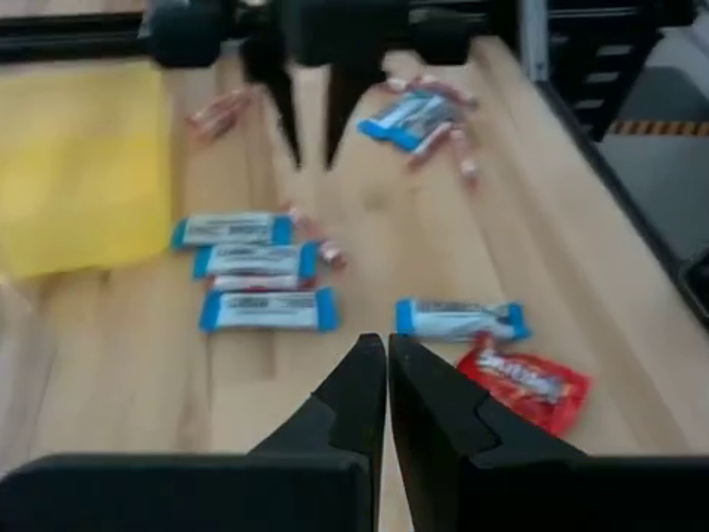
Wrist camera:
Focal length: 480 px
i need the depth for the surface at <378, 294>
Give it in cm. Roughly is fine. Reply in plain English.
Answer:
The surface at <378, 294> appears at a camera distance of 37 centimetres.
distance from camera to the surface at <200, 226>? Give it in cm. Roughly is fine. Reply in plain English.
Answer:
Seen from the camera, the surface at <200, 226> lies at a depth of 39 centimetres.
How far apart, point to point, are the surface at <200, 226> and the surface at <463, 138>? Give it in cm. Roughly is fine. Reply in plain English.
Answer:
Taking depth into account, the surface at <200, 226> and the surface at <463, 138> are 27 centimetres apart.
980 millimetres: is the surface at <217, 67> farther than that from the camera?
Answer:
no
